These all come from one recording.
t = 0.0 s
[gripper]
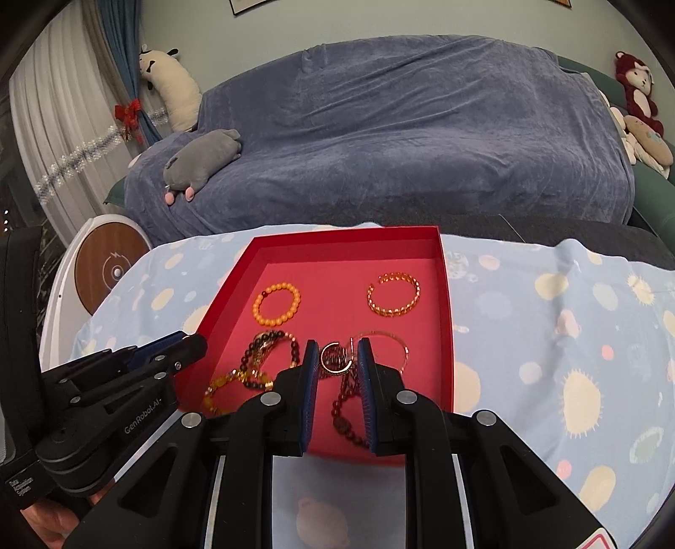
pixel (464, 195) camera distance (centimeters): 70.0
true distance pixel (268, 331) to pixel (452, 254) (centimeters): 23.9
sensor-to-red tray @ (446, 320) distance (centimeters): 20.3
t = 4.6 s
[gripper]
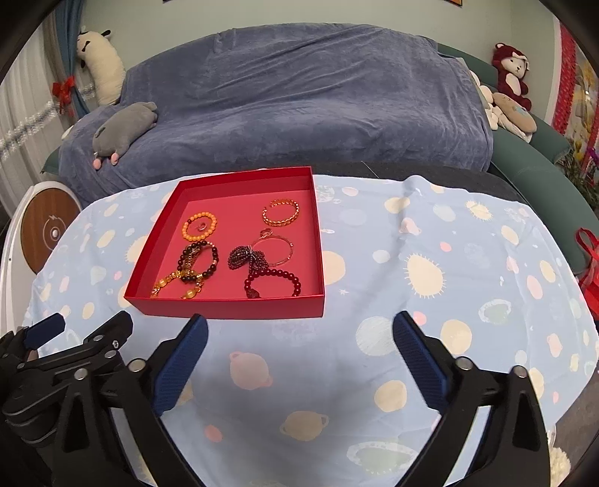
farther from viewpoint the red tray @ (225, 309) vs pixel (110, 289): pixel (110, 289)
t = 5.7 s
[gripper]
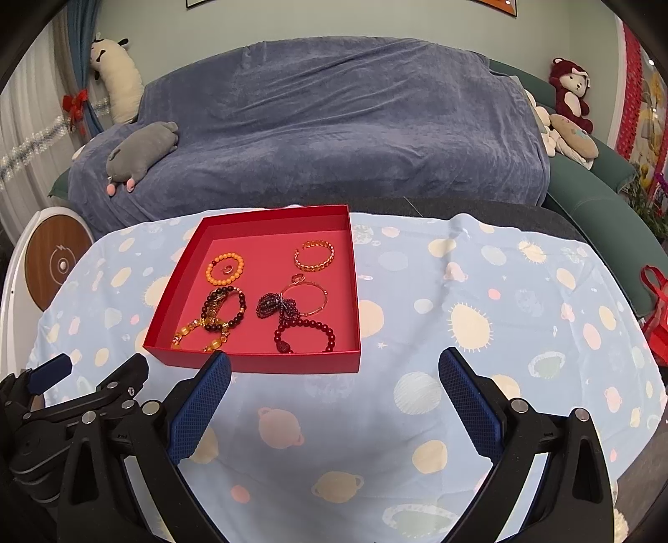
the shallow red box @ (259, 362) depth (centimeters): 23.2
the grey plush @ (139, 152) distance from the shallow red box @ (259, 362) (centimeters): 116.6
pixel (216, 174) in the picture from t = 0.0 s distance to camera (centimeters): 100.7
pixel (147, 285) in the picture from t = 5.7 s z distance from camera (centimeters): 35.3
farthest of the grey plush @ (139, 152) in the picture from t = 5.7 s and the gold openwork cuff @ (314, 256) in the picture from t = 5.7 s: grey plush
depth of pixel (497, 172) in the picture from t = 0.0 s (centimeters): 64.2
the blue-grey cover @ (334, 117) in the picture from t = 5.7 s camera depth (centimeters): 97.9
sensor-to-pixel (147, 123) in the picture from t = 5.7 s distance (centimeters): 101.5
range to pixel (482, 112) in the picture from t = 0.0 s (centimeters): 77.3
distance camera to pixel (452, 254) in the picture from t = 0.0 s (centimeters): 30.9
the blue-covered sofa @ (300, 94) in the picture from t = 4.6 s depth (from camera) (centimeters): 94.3
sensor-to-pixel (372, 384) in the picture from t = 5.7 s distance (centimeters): 24.5
